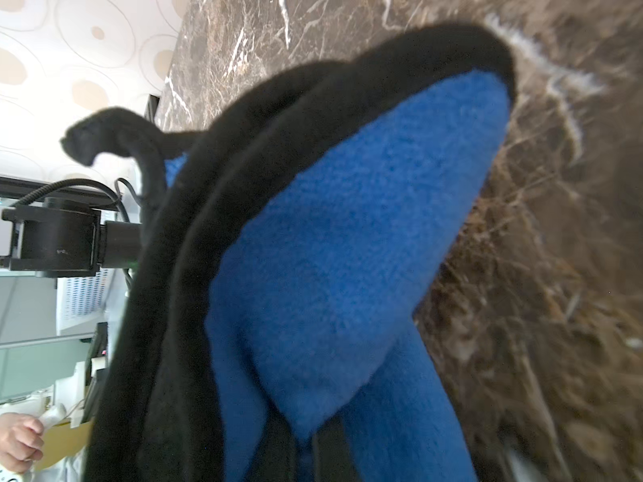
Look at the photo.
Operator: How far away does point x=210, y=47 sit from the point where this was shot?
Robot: 11.9 inches
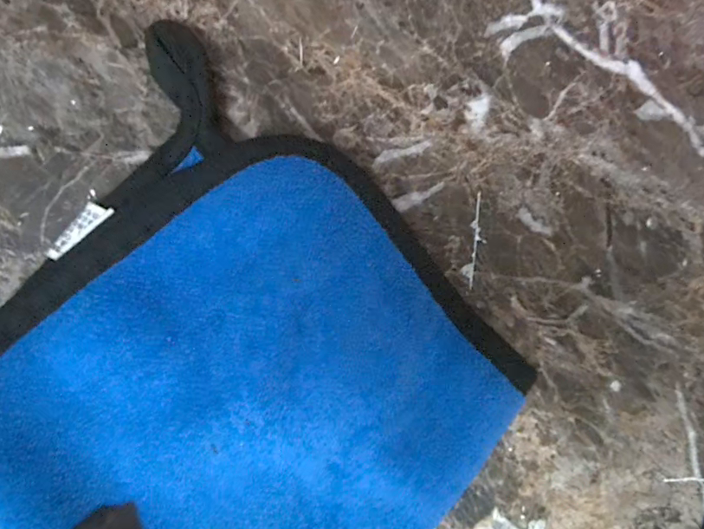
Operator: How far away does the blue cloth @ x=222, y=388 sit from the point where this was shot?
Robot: 8.0 inches
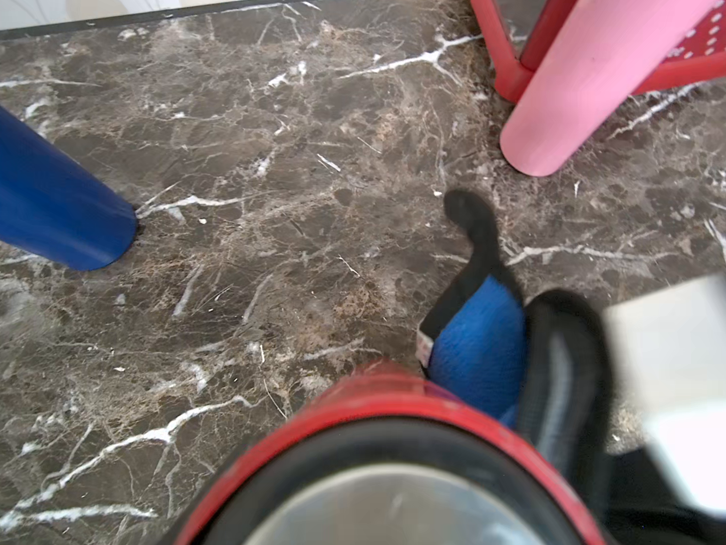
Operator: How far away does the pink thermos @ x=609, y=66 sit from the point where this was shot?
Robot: 7.9 inches
